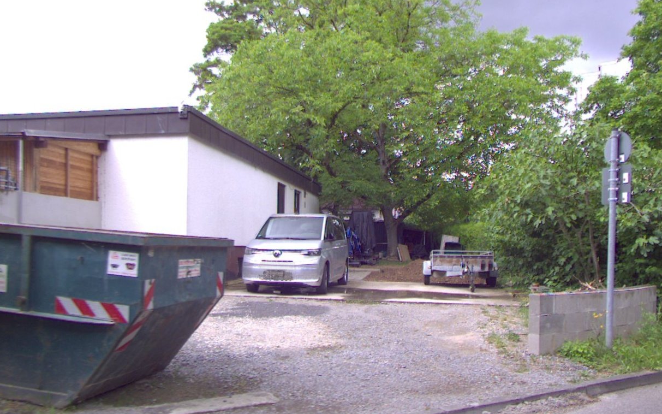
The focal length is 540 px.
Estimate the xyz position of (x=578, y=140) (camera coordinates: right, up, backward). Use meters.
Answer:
(4.45, 1.14, -9.94)

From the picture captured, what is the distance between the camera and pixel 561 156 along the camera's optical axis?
10.1m

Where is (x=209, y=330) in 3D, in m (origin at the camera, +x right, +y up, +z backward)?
(-1.84, -1.79, -7.94)

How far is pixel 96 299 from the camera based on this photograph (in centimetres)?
432

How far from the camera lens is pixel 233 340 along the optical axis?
739 centimetres

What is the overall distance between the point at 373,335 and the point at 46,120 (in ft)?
30.5

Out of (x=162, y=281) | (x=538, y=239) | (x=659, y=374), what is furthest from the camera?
(x=538, y=239)

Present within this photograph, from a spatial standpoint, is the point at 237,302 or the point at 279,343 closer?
the point at 279,343

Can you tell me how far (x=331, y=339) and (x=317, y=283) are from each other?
433 centimetres

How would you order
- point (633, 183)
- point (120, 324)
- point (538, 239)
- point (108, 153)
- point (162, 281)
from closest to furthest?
point (120, 324), point (162, 281), point (633, 183), point (108, 153), point (538, 239)

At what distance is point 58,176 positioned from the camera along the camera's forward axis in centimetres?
1111

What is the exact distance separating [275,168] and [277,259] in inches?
300

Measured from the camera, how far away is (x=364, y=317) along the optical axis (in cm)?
927

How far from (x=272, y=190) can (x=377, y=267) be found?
5.08 metres

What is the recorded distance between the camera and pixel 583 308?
7.46m

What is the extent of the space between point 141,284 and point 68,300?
627 mm

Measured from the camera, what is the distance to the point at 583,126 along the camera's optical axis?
991cm

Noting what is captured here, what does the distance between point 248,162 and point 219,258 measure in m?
10.6

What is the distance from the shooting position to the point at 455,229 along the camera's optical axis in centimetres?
2435

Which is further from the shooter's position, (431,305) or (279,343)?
(431,305)

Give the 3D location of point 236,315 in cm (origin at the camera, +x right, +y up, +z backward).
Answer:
(-164, -180, -914)

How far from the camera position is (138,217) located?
12.0m

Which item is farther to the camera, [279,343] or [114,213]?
[114,213]
